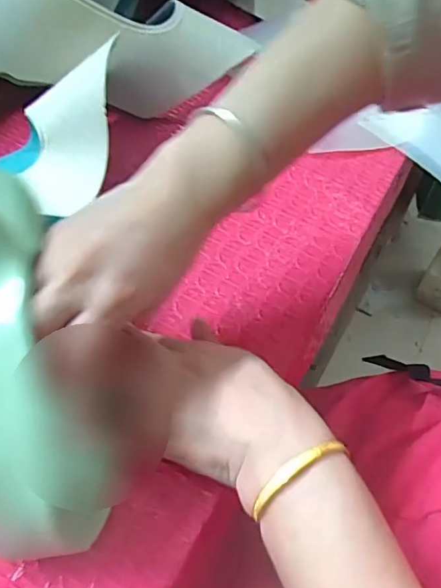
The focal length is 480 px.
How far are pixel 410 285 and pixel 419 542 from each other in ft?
3.583

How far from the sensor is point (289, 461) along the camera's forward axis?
0.682ft

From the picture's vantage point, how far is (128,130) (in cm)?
44.9

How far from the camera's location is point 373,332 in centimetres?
126.7

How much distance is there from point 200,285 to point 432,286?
1.036 meters

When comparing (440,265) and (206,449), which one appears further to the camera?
(440,265)

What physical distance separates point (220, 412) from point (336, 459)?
60mm

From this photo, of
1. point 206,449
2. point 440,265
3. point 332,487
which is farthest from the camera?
point 440,265

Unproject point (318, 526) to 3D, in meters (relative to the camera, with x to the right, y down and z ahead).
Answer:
(0.041, 0.096, 0.193)

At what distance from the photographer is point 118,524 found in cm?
24.2

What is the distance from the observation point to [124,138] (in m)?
0.452

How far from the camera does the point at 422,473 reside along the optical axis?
0.349m

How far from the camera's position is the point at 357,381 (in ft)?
1.586

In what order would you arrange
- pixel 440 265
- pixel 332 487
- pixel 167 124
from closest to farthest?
pixel 332 487
pixel 167 124
pixel 440 265

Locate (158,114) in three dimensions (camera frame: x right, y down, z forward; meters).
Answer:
(-0.056, -0.163, 0.450)

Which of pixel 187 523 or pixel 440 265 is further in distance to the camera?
pixel 440 265

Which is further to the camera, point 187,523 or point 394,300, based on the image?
point 394,300

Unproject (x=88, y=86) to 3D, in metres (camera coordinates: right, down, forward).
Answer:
(-0.098, -0.153, 0.366)

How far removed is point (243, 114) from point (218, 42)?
0.760 ft

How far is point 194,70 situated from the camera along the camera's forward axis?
1.450ft

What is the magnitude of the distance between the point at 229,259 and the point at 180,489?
0.166m

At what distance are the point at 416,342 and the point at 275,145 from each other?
44.51 inches

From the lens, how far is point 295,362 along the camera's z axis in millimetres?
302
